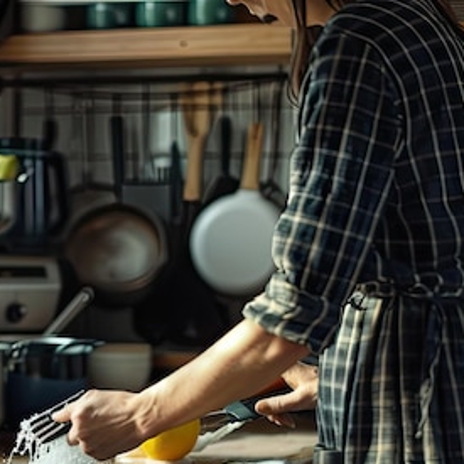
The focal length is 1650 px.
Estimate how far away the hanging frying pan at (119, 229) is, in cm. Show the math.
Opposite edges: (121, 117), (66, 261)
Real size ≈ 31.9 cm
Apparent size = √((121 − 66)² + (261 − 117)²) = 154 px
Distance from the camera = focal length × real size / apparent size = 1650 × 31.9 / 154 = 341.8 cm
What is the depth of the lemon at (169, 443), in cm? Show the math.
Opposite edges: (139, 449), (200, 425)
Real size ≈ 9.4 cm
Apparent size = √((200 − 139)² + (449 − 425)²) = 66 px
Distance from the camera = focal length × real size / apparent size = 1650 × 9.4 / 66 = 235.0 cm
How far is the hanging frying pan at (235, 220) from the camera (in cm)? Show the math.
Opposite edges: (254, 122), (228, 296)
Real size ≈ 35.7 cm
Apparent size = √((254 − 228)² + (296 − 122)²) = 176 px
Distance from the camera = focal length × real size / apparent size = 1650 × 35.7 / 176 = 334.7 cm
